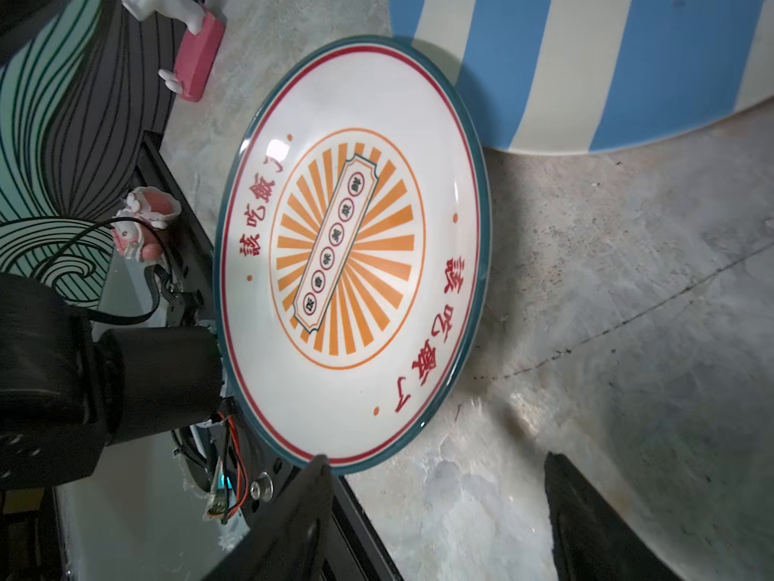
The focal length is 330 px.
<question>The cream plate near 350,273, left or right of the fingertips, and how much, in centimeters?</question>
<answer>Left: 4.4 centimeters</answer>
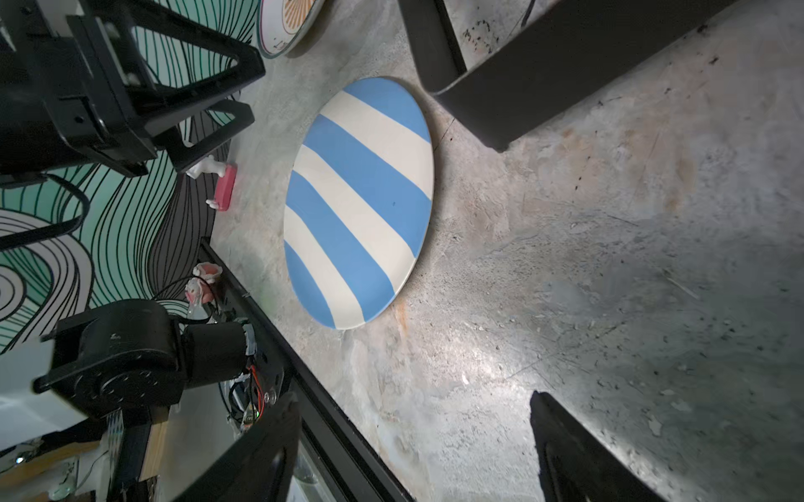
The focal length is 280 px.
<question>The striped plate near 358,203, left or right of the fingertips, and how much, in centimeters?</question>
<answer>Left: 4.5 centimeters</answer>
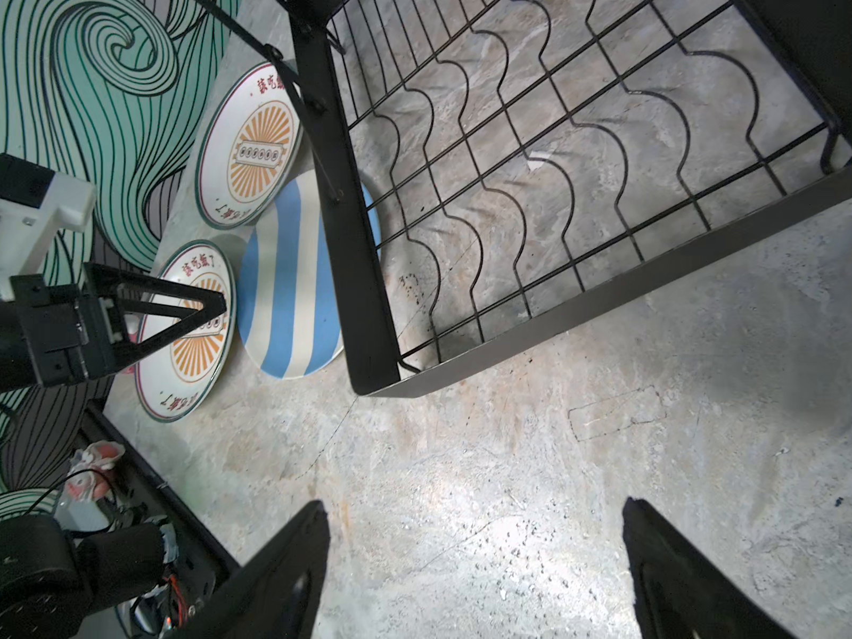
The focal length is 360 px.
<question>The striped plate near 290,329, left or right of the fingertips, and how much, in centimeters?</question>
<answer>Left: 17.8 centimeters</answer>
